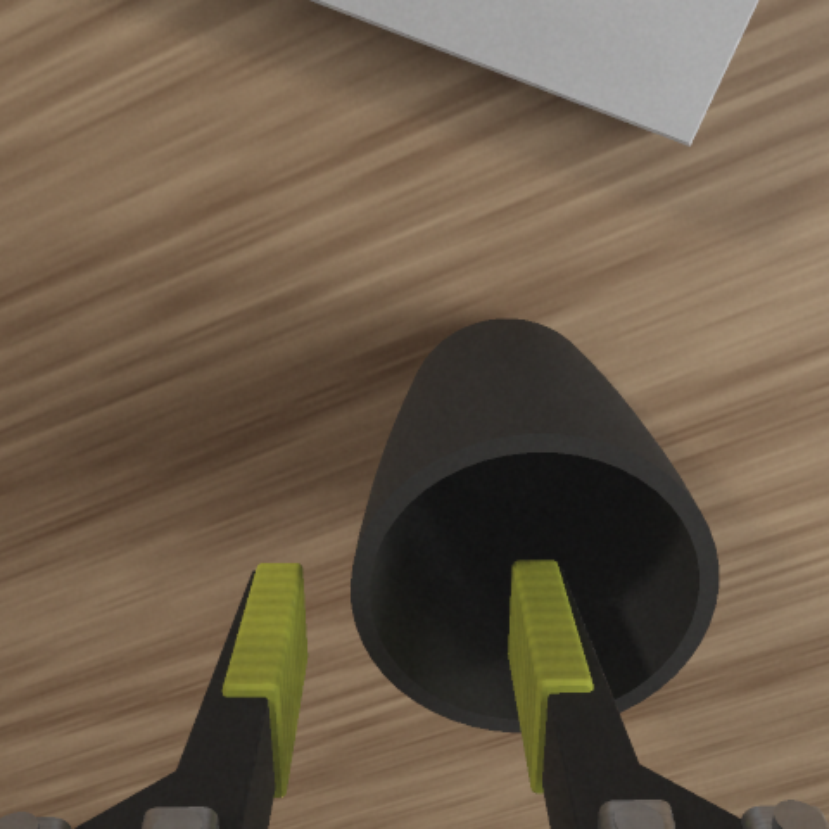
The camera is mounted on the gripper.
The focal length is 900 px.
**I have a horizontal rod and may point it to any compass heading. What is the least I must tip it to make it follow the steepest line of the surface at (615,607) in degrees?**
85 deg.

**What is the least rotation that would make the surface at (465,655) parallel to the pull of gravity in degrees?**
4 deg.

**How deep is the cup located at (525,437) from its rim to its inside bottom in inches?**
2.1 inches.

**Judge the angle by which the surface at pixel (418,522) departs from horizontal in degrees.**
83 deg.

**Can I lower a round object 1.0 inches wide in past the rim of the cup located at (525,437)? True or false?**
True.

